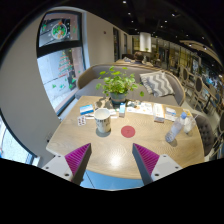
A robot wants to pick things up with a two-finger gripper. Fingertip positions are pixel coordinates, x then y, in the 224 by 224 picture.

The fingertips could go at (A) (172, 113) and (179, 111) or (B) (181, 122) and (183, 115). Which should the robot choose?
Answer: B

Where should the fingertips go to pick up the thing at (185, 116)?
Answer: [[179, 115], [185, 122]]

